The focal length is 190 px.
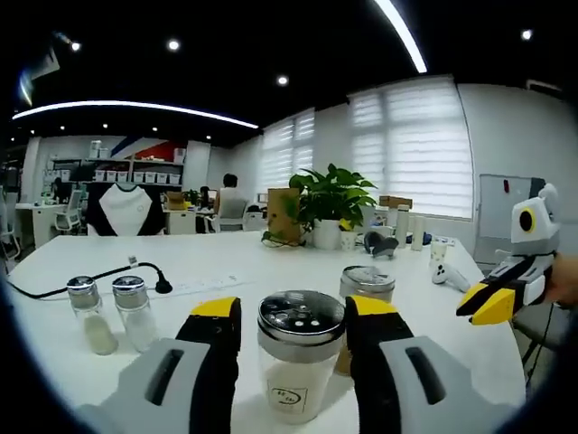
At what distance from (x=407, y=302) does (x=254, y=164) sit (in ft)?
14.857

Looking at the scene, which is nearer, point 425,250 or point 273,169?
point 425,250

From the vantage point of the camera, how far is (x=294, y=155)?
3441 mm

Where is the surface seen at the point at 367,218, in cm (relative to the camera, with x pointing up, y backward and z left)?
(-2.6, -120.9, -48.1)

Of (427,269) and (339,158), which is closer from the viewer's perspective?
(427,269)

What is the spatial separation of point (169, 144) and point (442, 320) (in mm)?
5666

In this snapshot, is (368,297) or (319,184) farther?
(319,184)

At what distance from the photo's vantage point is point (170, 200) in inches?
91.23

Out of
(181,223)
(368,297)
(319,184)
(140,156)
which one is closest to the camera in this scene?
(368,297)

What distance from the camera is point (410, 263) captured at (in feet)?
1.947

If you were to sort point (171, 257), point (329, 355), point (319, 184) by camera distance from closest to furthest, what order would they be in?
point (329, 355) → point (171, 257) → point (319, 184)

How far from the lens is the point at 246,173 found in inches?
184.74

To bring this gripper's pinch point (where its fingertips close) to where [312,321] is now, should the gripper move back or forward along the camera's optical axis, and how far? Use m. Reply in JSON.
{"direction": "back", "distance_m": 0.035}

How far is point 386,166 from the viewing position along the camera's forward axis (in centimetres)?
216.4

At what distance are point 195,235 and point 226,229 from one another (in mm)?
1654

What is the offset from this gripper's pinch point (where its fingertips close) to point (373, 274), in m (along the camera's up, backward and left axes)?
(-0.006, -0.038, -0.076)

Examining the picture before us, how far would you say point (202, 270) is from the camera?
429mm

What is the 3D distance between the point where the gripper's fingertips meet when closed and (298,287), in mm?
297

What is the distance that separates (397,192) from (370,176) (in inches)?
16.96

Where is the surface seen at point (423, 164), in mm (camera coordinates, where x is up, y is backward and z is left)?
(593, -1814, -1506)

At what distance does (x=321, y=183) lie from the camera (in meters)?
0.774

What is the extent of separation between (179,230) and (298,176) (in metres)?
2.233

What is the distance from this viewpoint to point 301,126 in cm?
332.9

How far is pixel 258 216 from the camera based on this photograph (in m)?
3.091

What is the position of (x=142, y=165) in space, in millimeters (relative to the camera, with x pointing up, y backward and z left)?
(1188, -3416, 3751)

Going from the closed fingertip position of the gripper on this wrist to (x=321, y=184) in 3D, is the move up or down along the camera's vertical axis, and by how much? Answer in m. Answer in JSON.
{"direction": "up", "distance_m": 0.170}

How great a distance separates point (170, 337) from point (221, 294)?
0.523 feet
